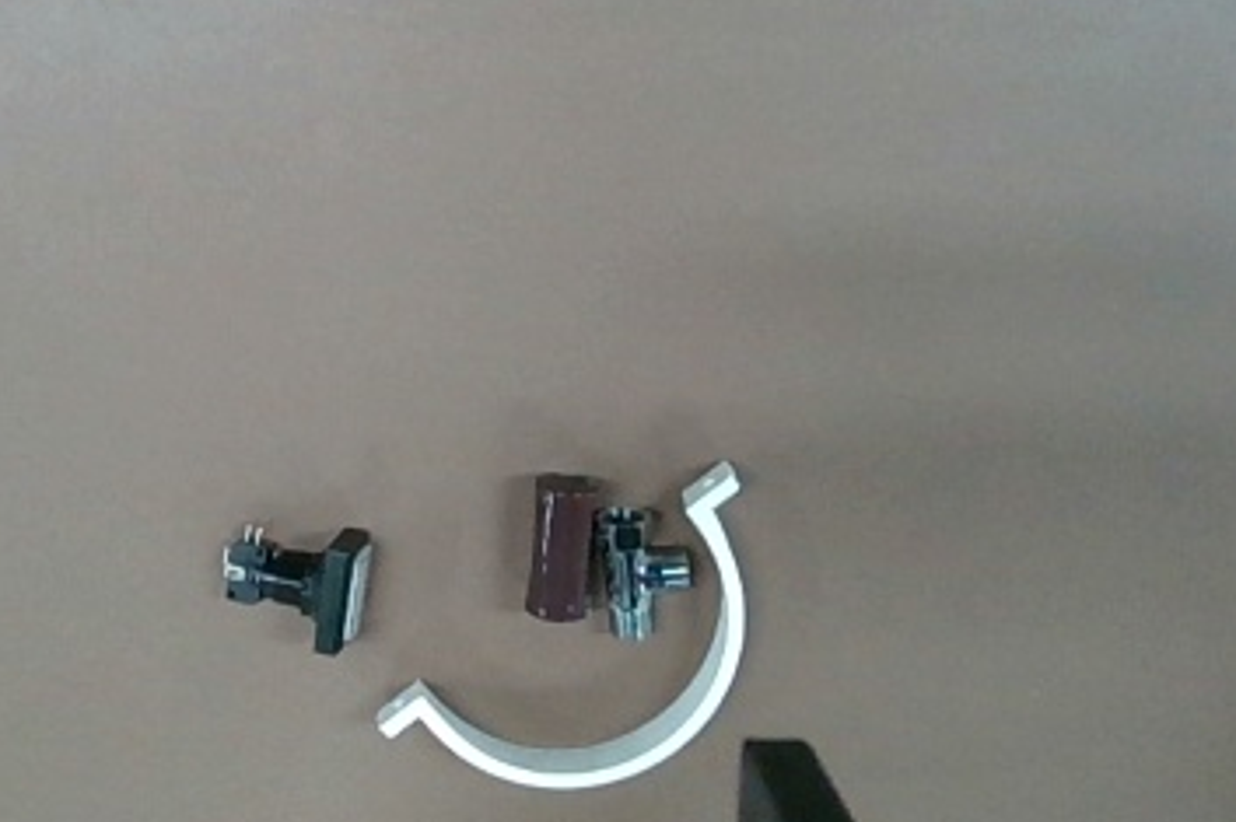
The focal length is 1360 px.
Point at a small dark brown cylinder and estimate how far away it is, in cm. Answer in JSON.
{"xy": [565, 494], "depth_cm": 59.7}
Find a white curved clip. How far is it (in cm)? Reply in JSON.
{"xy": [610, 760], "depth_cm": 62.2}
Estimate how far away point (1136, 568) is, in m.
0.61
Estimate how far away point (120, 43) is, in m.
0.60
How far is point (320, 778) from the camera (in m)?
0.65
